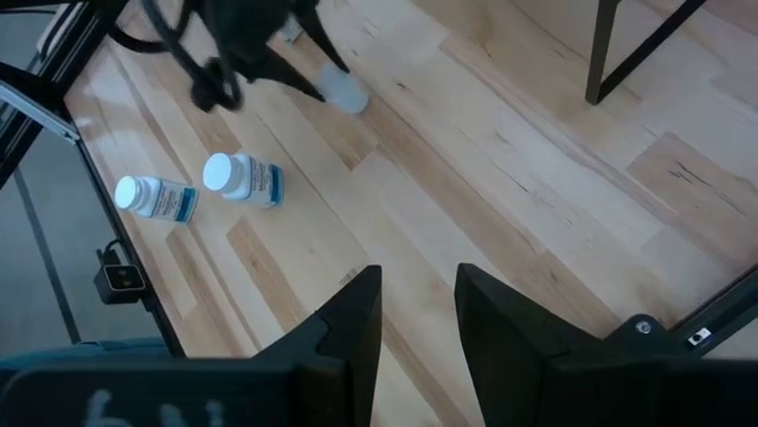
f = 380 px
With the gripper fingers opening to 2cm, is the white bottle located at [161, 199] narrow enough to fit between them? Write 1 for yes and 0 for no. 0
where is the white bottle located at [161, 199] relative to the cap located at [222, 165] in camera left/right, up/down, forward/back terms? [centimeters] left by 11.0cm; down by 3.1cm; forward by 8.1cm
